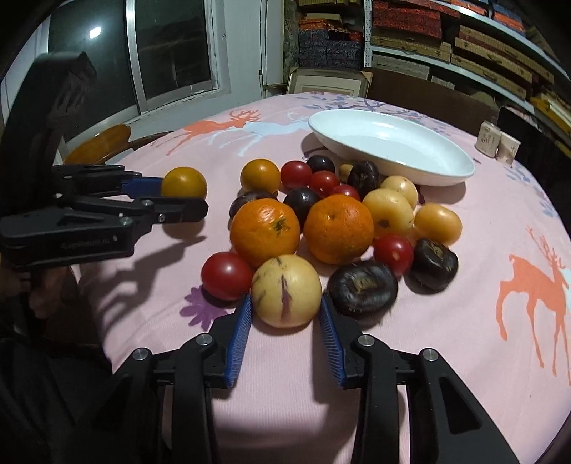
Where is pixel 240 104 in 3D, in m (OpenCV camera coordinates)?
(-0.331, -0.996, 1.318)

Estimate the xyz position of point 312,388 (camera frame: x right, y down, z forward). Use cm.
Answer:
(1.3, 7.3, 9.3)

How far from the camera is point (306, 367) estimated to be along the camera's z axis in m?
0.102

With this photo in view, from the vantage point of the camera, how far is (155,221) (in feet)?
0.379

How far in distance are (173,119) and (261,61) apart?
0.779 m

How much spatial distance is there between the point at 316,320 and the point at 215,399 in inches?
2.85

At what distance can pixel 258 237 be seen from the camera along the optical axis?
12.6 centimetres

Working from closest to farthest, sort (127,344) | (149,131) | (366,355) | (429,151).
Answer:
(366,355) < (127,344) < (429,151) < (149,131)

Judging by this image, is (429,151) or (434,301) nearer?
(434,301)

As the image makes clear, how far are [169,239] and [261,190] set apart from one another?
0.297ft

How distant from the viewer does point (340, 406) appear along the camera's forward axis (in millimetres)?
85

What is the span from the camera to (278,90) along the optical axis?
4.795 feet

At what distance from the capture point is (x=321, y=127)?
0.299 m

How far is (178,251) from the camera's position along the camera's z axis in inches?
6.23

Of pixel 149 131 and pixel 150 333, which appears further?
pixel 149 131

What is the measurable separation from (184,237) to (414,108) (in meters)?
1.483

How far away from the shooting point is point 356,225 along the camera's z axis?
12.6 cm

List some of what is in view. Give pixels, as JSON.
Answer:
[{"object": "wooden chair", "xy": [96, 144]}]
